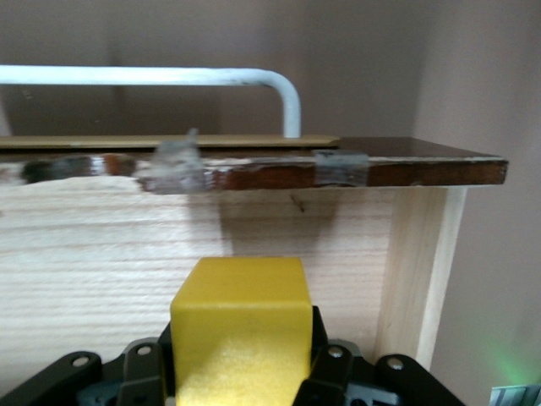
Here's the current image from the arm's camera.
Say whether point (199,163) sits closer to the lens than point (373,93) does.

Yes

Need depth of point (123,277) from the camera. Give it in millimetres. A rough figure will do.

213 millimeters

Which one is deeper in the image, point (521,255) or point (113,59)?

Point (521,255)

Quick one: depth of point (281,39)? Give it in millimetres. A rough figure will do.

265 millimeters

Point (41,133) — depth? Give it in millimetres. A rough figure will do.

279 millimeters

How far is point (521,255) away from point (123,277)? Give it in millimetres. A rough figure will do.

411 millimeters

